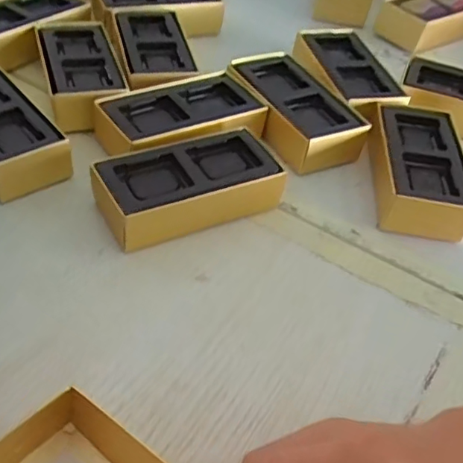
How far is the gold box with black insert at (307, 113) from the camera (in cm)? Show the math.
Endpoints: (230, 62), (350, 163)
Physical span ≈ 12.2 cm
Span in the image = √((350 − 230)² + (163 − 62)²) = 157 px
Focal length ≈ 540 px
Distance = focal length × physical span ÷ span in the image = 540 × 12.2 ÷ 157 = 42.0 cm
